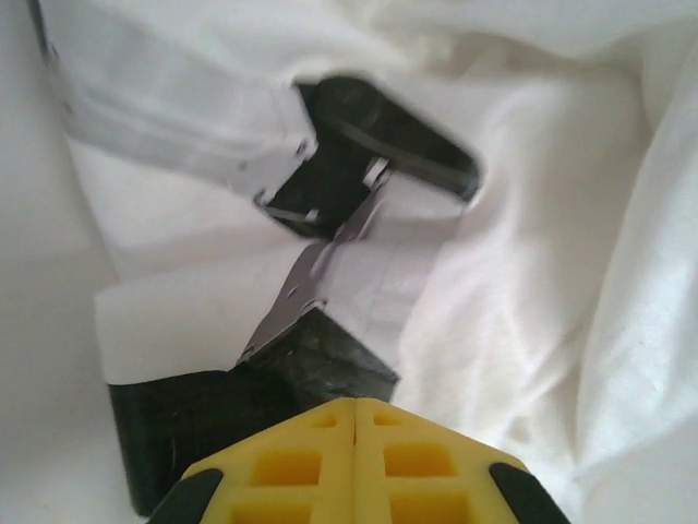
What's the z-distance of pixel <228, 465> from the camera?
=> About 6.5 centimetres.
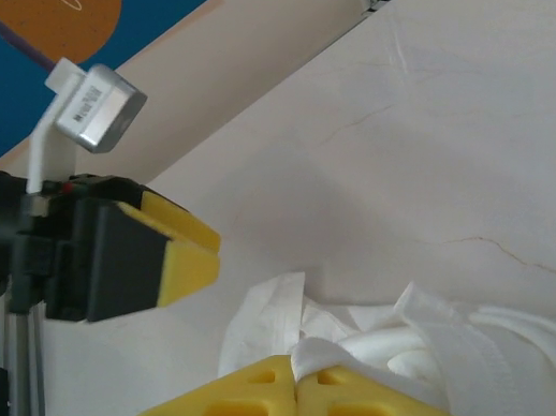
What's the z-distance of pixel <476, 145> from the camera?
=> About 37.7 centimetres.
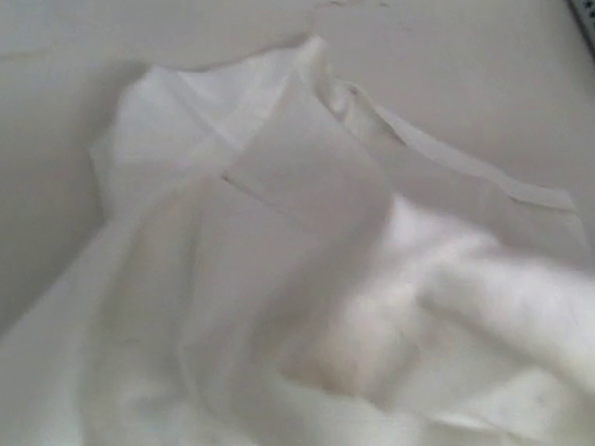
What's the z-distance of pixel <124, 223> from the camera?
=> About 26.3 centimetres.
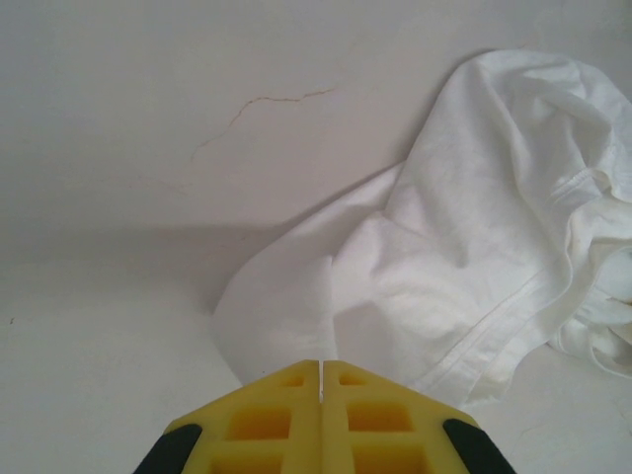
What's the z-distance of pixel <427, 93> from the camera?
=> About 33.6 centimetres.
